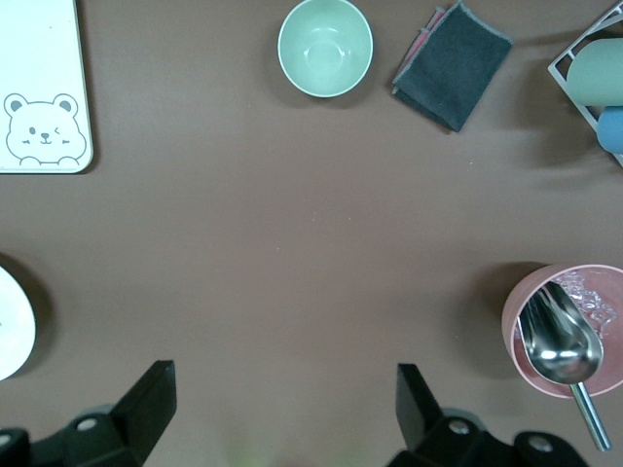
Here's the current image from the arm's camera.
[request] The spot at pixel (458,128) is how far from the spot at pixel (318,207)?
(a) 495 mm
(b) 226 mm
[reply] b
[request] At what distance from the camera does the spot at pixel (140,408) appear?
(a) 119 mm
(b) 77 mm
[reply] a
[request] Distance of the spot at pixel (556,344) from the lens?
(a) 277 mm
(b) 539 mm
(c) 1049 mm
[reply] b
